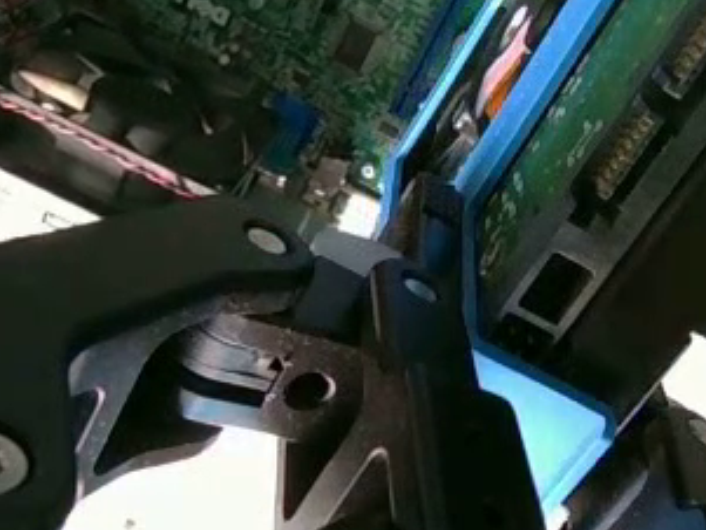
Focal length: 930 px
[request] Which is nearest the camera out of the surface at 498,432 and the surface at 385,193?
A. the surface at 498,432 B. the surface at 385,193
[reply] A
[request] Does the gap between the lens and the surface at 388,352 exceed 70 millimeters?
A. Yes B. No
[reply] A
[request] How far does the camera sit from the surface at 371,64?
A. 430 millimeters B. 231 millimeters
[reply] A
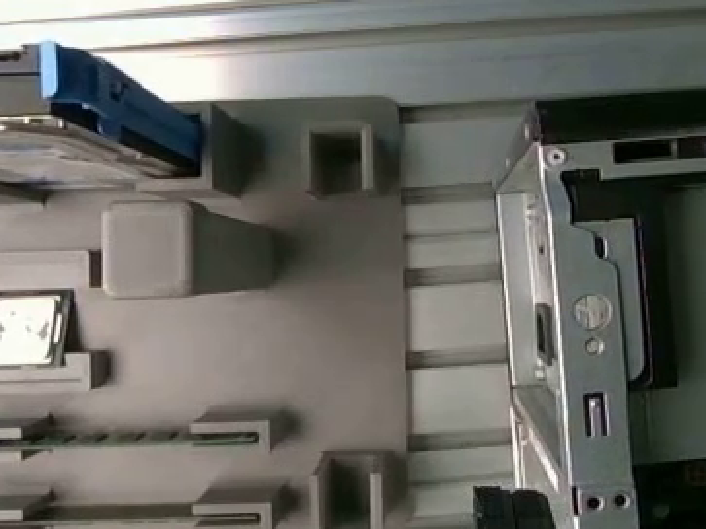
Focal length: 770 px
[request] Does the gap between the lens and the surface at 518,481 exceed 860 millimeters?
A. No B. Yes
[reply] A
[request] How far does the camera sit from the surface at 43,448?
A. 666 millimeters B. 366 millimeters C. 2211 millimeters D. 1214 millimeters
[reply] B
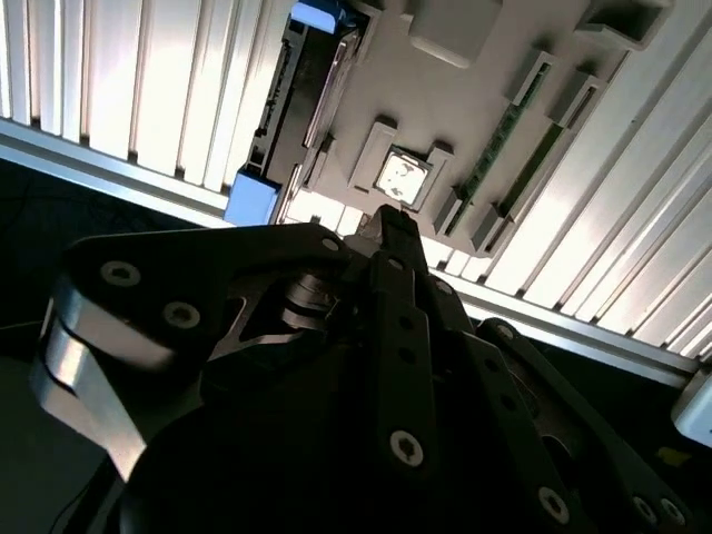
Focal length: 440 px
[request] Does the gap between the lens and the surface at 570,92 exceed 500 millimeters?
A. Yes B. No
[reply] B
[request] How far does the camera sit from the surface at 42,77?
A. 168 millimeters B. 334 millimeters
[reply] B
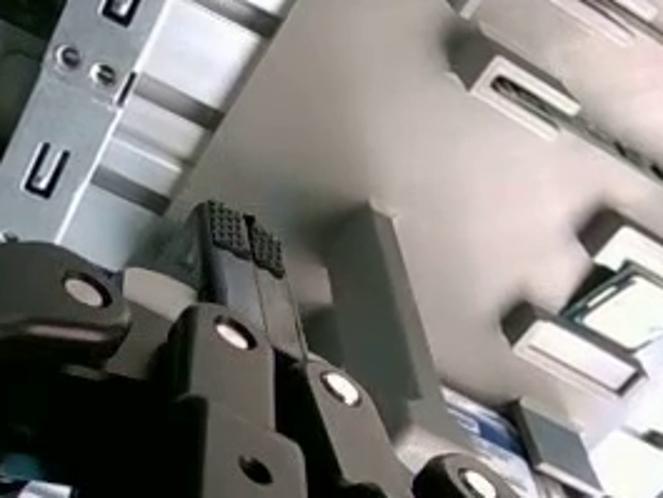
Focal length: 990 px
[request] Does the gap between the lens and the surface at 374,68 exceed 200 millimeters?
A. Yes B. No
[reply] A
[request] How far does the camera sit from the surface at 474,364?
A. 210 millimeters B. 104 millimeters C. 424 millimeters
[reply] C
